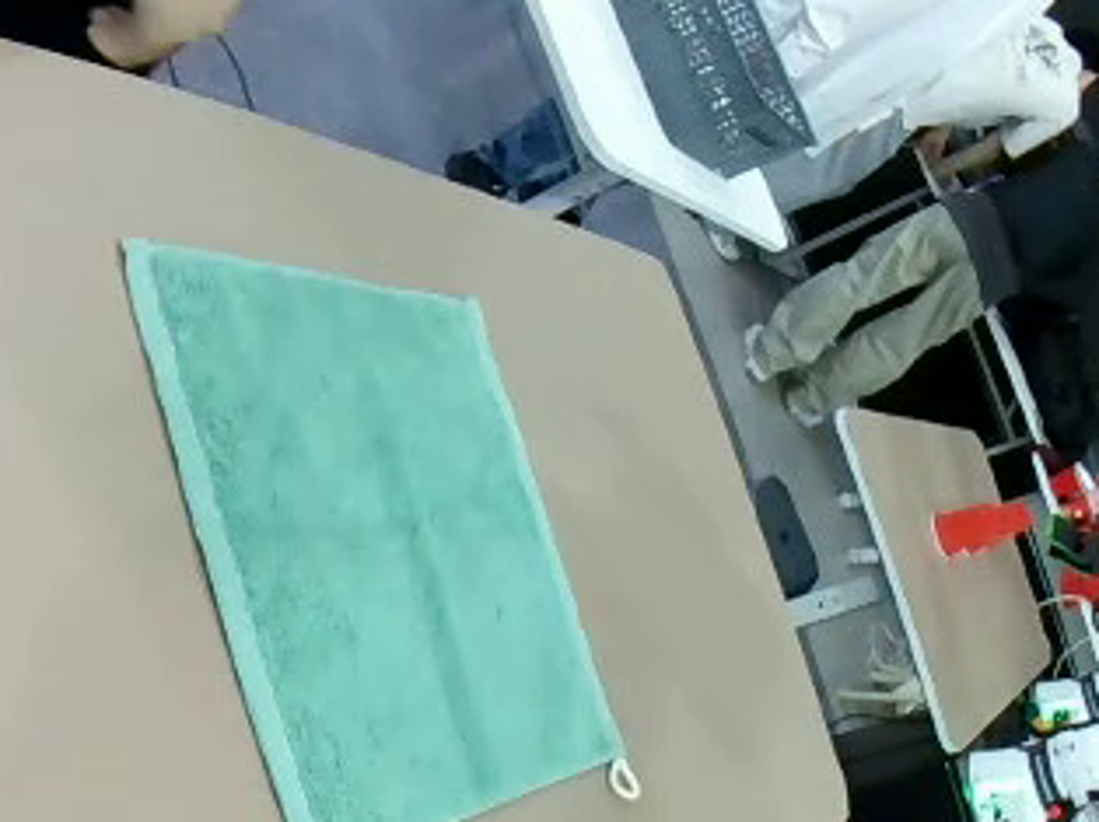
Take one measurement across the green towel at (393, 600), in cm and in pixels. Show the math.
True size ≈ 33.5 cm
Edges: (287, 270), (463, 816)
Size in pixels = √((463 − 287)² + (816 − 270)²) = 574 px
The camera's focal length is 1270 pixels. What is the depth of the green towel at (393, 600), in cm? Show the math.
Distance from the camera = focal length × true size ÷ size in pixels = 1270 × 33.5 ÷ 574 = 74.1 cm
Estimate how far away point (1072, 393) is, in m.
4.561
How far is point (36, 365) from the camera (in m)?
0.551
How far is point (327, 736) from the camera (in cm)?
63.7
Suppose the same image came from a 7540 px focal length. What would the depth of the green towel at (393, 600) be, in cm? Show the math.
Distance from the camera = focal length × true size ÷ size in pixels = 7540 × 33.5 ÷ 574 = 440.1 cm
